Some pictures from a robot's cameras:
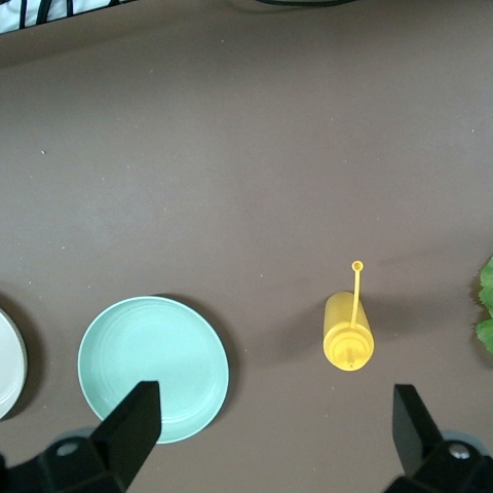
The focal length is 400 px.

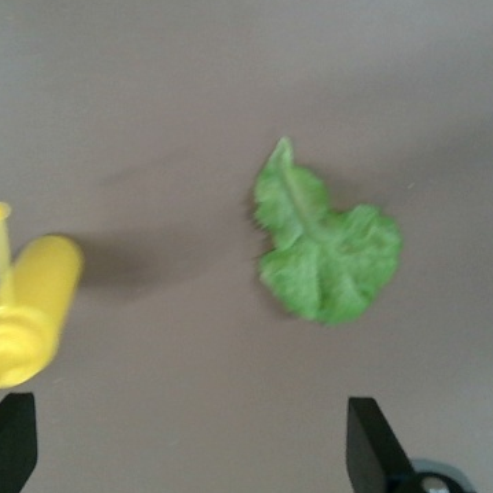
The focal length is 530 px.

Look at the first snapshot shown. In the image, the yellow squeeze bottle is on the right.
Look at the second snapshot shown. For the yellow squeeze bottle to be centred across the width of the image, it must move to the right.
